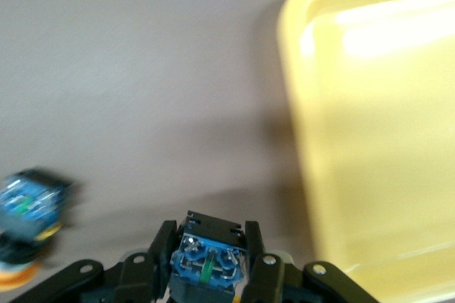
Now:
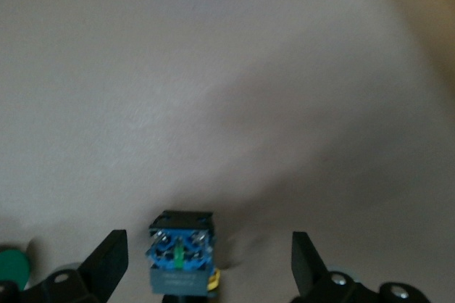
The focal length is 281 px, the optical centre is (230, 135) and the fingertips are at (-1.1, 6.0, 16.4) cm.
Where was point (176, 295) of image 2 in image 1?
[7, 237]
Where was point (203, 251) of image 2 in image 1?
[47, 208]
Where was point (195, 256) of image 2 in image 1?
[36, 210]
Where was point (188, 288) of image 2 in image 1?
[18, 234]
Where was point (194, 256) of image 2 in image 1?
[36, 210]
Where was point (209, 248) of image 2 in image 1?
[53, 208]
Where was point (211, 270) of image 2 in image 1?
[49, 225]
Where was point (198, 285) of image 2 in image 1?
[26, 234]
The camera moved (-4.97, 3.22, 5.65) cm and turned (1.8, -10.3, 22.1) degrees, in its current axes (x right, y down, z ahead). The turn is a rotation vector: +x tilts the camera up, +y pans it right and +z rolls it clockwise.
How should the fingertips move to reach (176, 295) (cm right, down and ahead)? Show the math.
Match in image 1: (7, 237)
Lens distortion: small
With the camera's turn undone = (7, 237) rotated by (-1.8, 10.3, -22.1) degrees = (125, 297)
Disparity in x = 125 - 176 = -51 px
Pixels from centre = 125 - 230 = -105 px
Depth = (focal length × move right - pixels from centre × move ahead) / disparity = (281 × (-4.97) - (-105) × 5.65) / (-51) = (-1396.57 - (-593.25)) / (-51) = -803.32 / (-51) = 15.8 cm
Right of the camera = (x - centre x) × depth / focal length = (176 - 230) × 15.8 / 281 = -3.0 cm
Down from the camera = (y - centre y) × depth / focal length = (295 - 135) × 15.8 / 281 = 9.0 cm
From the fingertips = (right, down, depth) - fingertips = (-3.0, 9.0, 15.8) - (-1.1, 6.0, 16.4) = (-1.9, 3.0, -0.6) cm
If I closed now, would that point be between the fingertips? no
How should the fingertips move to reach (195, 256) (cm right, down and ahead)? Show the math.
Match in image 1: (36, 210)
Lens distortion: small
With the camera's turn undone = (36, 210) rotated by (-1.8, 10.3, -22.1) degrees = (139, 266)
Disparity in x = 139 - 195 = -56 px
Pixels from centre = 139 - 230 = -91 px
Depth = (focal length × move right - pixels from centre × move ahead) / disparity = (281 × (-4.97) - (-91) × 5.65) / (-56) = (-1396.57 - (-514.15)) / (-56) = -882.42 / (-56) = 15.8 cm
Right of the camera = (x - centre x) × depth / focal length = (195 - 230) × 15.8 / 281 = -2.0 cm
Down from the camera = (y - centre y) × depth / focal length = (256 - 135) × 15.8 / 281 = 6.8 cm
From the fingertips = (right, down, depth) - fingertips = (-2.0, 6.8, 15.8) - (-1.1, 6.0, 16.4) = (-0.9, 0.8, -0.6) cm
If I closed now, would that point be between the fingertips? yes
